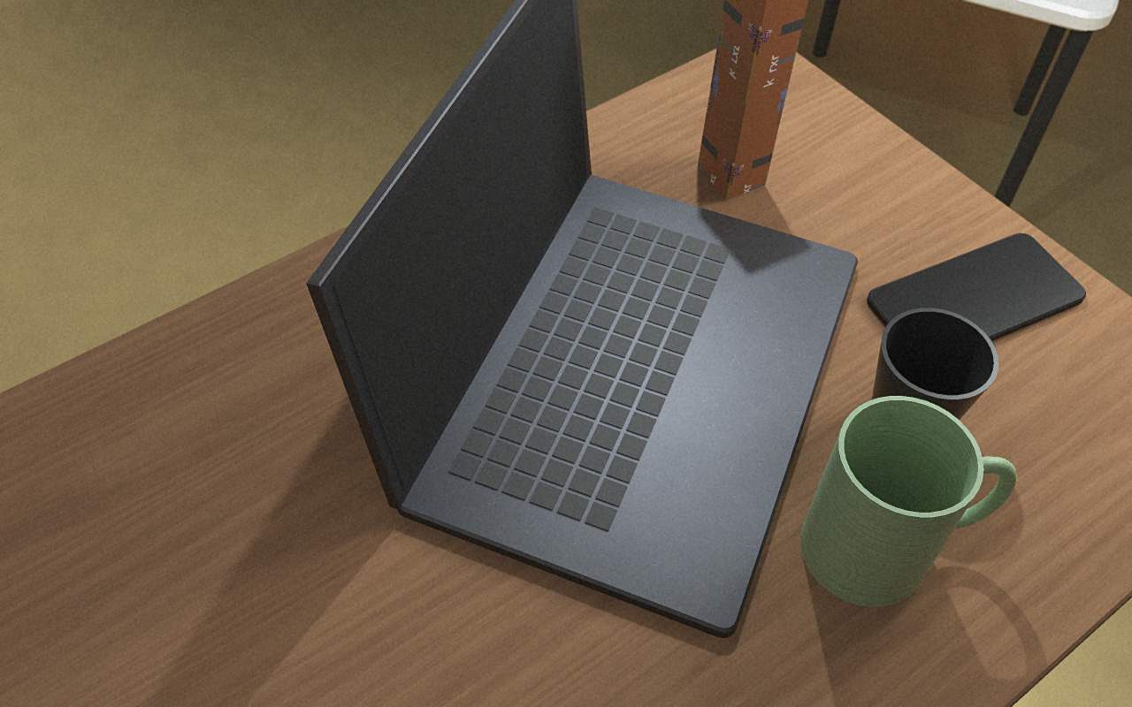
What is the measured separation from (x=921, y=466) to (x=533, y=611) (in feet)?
0.831

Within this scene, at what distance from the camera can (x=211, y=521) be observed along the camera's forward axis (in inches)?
28.09

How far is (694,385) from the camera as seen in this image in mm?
775

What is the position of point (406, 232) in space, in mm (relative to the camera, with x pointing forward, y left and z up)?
(627, 89, 67)

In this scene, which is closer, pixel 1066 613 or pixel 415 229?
pixel 415 229

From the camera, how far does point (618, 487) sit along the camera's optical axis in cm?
72.3

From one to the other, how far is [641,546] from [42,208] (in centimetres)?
148.0

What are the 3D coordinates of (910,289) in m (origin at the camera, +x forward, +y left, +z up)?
(0.841, -0.258, 0.048)

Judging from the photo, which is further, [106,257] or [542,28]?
[106,257]

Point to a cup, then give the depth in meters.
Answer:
(936, 360), 0.762 meters

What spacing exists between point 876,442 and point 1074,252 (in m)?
1.325

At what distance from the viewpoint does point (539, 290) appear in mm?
825

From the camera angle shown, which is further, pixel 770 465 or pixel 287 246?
pixel 287 246

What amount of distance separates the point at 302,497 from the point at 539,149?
287 mm

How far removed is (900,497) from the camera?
71.9 cm

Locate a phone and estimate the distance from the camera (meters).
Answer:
(986, 287), 0.844 meters

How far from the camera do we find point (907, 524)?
0.610 meters

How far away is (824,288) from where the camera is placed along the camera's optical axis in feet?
2.736

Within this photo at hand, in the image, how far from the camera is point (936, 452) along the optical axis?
0.668 metres
